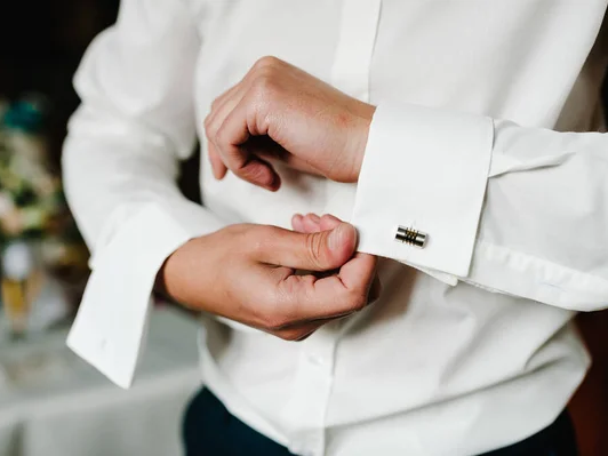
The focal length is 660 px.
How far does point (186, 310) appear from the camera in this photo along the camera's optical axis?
272 centimetres

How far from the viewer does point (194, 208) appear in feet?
2.38

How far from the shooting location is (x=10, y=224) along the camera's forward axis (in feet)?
5.25

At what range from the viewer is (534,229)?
1.66 ft

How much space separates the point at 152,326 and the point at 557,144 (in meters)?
1.36

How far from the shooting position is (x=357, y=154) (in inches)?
21.0

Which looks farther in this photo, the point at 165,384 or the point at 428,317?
the point at 165,384

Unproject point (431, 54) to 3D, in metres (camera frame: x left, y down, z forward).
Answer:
(-0.12, -0.16, 0.62)

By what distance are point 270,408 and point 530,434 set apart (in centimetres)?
27

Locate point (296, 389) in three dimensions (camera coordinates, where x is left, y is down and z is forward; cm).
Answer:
(1, 17, 68)

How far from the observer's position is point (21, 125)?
5.99ft

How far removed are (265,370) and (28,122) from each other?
1402mm

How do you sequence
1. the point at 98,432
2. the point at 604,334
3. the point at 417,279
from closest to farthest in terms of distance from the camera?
the point at 417,279
the point at 98,432
the point at 604,334

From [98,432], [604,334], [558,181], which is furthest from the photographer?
[604,334]

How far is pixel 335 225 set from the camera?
1.78 ft

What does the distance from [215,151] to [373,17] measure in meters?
0.20

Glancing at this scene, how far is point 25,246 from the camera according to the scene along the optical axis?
62.7 inches

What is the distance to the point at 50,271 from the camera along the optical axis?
1673 millimetres

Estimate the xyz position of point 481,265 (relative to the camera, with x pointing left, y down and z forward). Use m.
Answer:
(-0.14, 0.03, 0.52)

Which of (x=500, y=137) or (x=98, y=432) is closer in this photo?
(x=500, y=137)

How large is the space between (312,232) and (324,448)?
25 cm

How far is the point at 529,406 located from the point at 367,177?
308 millimetres
